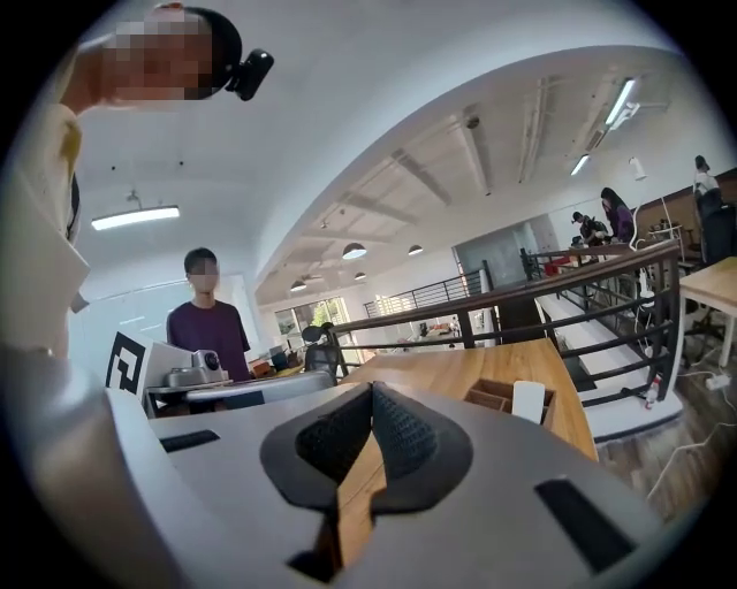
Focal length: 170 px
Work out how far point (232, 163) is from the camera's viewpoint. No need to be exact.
2.0 meters
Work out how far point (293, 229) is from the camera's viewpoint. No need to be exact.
2.0 meters
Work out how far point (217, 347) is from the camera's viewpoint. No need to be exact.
0.8 meters
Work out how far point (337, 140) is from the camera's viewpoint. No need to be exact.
1.3 meters
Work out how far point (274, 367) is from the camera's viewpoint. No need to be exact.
1.6 meters
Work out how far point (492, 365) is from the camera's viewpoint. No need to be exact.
0.6 meters
